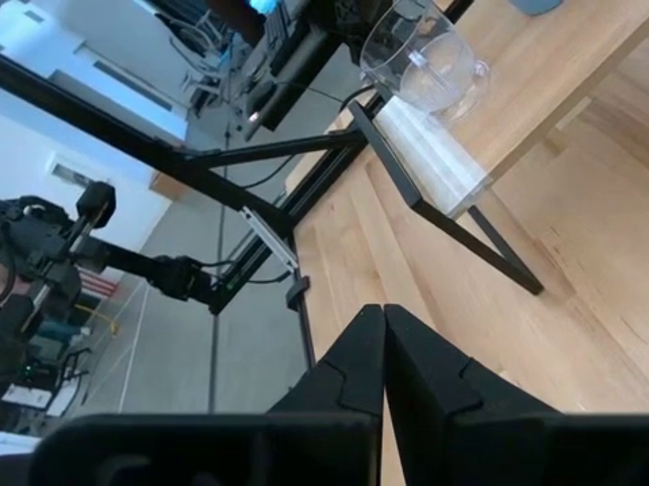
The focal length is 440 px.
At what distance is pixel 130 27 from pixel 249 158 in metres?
4.91

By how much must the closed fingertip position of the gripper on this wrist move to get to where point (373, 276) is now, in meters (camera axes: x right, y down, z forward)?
(0.053, 0.027, 0.494)

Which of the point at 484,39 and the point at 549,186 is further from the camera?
the point at 549,186

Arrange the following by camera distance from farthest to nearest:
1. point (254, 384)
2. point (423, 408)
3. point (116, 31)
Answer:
1. point (116, 31)
2. point (254, 384)
3. point (423, 408)

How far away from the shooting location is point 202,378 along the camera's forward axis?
2826 millimetres

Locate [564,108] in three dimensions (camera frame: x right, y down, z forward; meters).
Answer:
(0.164, -0.092, 0.289)

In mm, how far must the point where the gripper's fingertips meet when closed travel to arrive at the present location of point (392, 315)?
11

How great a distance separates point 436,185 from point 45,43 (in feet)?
18.11

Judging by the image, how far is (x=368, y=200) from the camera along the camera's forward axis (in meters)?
0.70

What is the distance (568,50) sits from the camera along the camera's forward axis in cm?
29.8

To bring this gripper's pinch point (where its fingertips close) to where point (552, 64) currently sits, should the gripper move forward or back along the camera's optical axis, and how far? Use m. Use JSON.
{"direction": "forward", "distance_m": 0.196}

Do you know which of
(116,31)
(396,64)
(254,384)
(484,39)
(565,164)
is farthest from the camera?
(116,31)

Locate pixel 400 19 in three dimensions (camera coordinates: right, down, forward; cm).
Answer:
(6.4, -18.7, 36.3)

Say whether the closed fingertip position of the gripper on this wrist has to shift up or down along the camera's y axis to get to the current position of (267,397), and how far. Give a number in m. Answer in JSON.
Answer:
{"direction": "down", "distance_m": 0.743}

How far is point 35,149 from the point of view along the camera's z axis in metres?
4.67

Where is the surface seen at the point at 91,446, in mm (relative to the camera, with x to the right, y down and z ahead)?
(-19, 17, 36)

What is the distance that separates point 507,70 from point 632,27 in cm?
8.9

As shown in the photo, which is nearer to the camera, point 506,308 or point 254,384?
point 506,308

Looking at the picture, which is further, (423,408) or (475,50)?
(475,50)

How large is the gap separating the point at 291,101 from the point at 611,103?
83.8 centimetres

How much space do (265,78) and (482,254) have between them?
1005 millimetres

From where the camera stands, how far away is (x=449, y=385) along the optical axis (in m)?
0.07

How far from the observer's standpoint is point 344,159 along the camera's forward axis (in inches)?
31.11

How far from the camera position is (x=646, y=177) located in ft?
1.19

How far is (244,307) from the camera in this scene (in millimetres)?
2851

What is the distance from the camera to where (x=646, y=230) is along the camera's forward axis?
0.34 meters

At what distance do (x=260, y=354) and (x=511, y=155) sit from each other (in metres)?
2.28
